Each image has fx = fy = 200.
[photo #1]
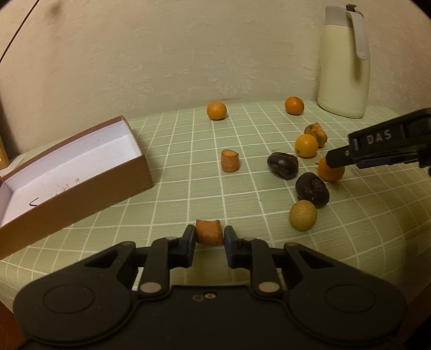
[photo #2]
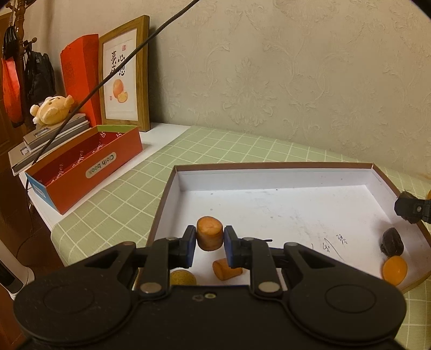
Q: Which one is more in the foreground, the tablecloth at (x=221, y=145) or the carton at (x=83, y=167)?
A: Should be the carton.
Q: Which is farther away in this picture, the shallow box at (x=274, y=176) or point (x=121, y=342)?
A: The shallow box at (x=274, y=176), by depth.
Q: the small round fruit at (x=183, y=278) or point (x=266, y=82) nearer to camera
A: That's the small round fruit at (x=183, y=278).
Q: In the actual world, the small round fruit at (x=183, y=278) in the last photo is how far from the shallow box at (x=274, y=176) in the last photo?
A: Estimated: 19.0 centimeters.
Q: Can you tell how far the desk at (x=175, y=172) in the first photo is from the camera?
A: Somewhere near 26.4 centimeters.
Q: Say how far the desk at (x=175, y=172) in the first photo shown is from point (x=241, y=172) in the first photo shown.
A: Straight line: 8.7 centimeters.
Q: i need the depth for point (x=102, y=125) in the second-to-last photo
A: I'd estimate 35.0 centimeters.
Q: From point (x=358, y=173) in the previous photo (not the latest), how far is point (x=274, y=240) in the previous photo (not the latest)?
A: They're about 17.0 centimeters apart.
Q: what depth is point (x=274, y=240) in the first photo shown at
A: The depth is 16.6 centimeters.
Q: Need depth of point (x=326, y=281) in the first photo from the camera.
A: Roughly 5.7 centimeters.
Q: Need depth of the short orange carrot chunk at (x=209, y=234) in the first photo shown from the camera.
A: Depth: 14.4 centimeters.
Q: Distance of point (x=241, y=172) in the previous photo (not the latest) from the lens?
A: I'd estimate 24.9 centimeters.
